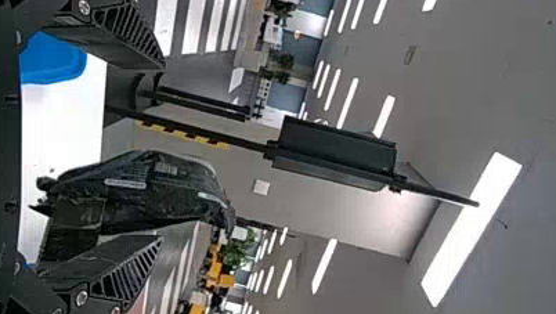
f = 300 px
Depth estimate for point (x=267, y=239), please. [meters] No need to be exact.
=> Somewhere near 9.41 m.
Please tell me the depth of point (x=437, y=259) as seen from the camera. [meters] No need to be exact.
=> Approximately 2.41 m.
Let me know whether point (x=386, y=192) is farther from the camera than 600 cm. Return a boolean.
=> false
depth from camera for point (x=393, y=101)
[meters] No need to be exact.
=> Estimated at 4.07 m.
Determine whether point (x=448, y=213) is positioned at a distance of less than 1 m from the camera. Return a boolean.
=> false
